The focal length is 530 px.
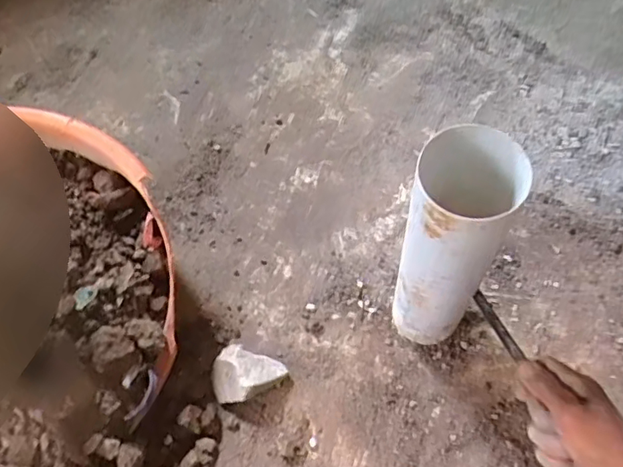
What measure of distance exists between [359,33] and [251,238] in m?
0.49

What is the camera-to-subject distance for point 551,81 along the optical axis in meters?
0.86

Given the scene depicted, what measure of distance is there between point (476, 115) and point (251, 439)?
61.8 cm

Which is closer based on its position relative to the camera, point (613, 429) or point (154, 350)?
point (613, 429)

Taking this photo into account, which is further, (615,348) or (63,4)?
(63,4)

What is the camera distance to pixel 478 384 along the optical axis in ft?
2.10

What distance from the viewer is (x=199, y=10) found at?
1066 mm

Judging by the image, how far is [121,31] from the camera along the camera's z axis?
1052 mm

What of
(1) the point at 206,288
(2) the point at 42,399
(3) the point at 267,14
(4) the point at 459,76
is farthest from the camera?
(3) the point at 267,14

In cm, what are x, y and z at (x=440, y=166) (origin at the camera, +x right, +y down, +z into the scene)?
(11.3, -5.9, 45.8)

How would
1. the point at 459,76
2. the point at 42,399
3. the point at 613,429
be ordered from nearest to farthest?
the point at 613,429, the point at 42,399, the point at 459,76

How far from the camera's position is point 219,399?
66.4 cm

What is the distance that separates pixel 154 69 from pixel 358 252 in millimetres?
543

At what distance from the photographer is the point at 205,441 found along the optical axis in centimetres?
63.0

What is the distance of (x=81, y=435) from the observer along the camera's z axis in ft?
1.86

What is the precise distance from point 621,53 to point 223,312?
71.4 centimetres

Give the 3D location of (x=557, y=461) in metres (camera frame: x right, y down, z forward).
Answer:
(0.218, 0.203, 0.457)

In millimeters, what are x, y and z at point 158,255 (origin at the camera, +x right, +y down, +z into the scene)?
(-187, 27, 657)

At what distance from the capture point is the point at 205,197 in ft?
2.74

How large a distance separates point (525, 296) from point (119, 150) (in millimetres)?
551

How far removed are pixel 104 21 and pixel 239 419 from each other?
2.774 ft

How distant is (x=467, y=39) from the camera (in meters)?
0.94

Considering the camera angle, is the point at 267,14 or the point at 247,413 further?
the point at 267,14
